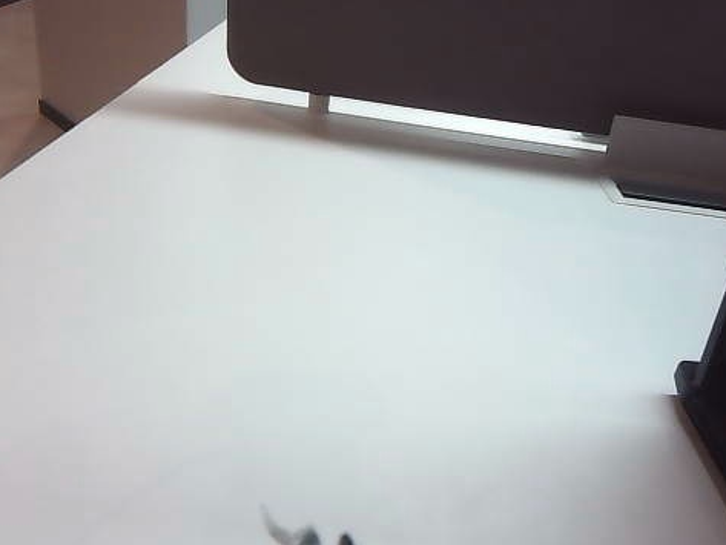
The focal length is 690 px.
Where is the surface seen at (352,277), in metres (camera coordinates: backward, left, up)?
(-0.457, 0.007, -0.003)

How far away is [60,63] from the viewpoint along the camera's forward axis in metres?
2.347

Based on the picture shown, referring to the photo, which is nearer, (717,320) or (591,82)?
(717,320)

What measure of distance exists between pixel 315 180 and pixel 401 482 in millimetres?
337

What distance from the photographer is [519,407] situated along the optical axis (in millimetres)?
361

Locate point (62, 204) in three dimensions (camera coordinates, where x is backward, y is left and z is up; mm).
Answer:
(-492, 207, 46)

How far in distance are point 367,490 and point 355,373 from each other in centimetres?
8.0

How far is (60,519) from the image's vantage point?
0.887 feet

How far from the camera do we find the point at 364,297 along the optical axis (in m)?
0.438

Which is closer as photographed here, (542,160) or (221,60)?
(542,160)

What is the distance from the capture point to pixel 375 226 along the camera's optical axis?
527mm

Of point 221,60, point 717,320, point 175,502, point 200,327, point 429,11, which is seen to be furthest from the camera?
point 221,60

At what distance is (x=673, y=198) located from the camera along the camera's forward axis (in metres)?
0.665

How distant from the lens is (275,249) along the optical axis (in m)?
0.476

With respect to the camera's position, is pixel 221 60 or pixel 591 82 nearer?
pixel 591 82

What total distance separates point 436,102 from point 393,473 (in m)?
0.486

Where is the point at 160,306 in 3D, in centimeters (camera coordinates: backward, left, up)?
(-40.2, 11.5, -1.9)

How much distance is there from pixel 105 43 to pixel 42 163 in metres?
1.775

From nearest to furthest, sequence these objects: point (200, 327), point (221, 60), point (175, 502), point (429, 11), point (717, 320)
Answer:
point (175, 502), point (717, 320), point (200, 327), point (429, 11), point (221, 60)

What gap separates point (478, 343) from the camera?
1.339 ft

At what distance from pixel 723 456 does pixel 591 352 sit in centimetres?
10.2

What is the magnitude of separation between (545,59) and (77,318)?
50.8 centimetres

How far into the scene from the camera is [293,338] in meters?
0.391
